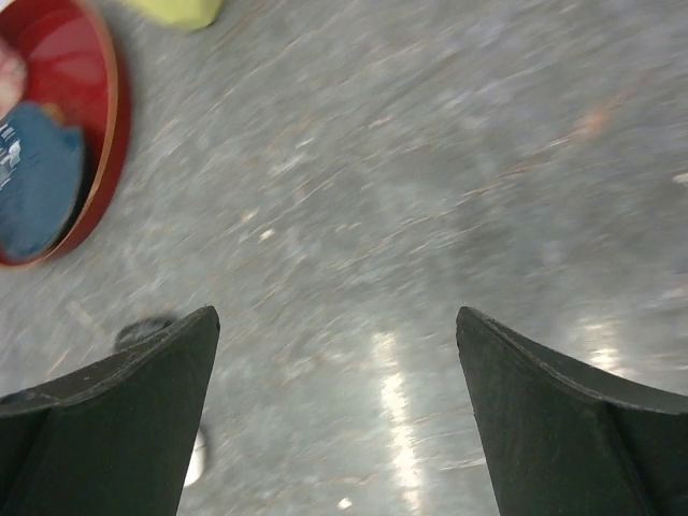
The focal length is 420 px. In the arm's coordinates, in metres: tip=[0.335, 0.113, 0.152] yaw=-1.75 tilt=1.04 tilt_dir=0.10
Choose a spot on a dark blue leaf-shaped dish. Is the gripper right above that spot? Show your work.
Dark blue leaf-shaped dish: pixel (41, 153)
Where the gripper would land: (429, 310)
Offset right in the image ~ -0.385 m
Offset up in the image ~ 0.159 m
Image right, in the arm's axes = (cos(yaw), sin(yaw)) = (cos(-1.75), sin(-1.75)) = (-0.178, -0.984)
Image up, in the arm's axes = (-sin(yaw), cos(yaw)) = (0.984, -0.178)
Move = offset right * image right + offset up * image up = -0.385 * (-0.178, -0.984) + 0.159 * (0.984, -0.178) = (0.225, 0.351) m
Goal = tip + move = (0.335, 0.113) + (0.225, 0.351) = (0.560, 0.464) m
Distance to move = sqrt(0.225**2 + 0.351**2) = 0.417 m
Lined up (within 0.02 m)? 0.417 >= 0.02, so no
